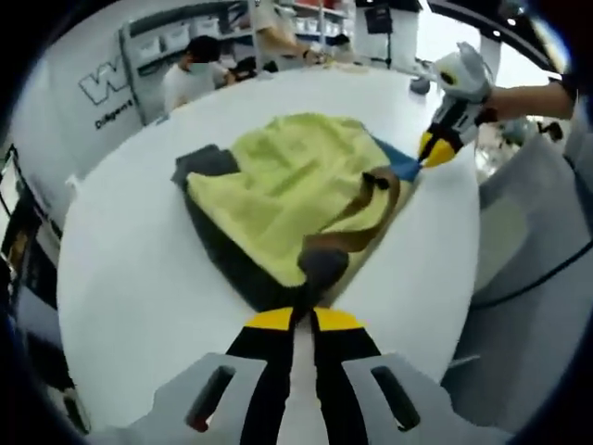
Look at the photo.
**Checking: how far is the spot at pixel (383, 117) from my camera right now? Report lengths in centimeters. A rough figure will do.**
39

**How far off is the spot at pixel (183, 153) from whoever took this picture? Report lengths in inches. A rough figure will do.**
14

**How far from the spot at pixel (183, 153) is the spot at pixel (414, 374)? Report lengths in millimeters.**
472

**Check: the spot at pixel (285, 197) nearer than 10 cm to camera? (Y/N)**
N

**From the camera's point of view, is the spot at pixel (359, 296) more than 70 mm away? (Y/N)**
Y

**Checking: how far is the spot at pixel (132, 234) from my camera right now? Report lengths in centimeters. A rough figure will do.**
22

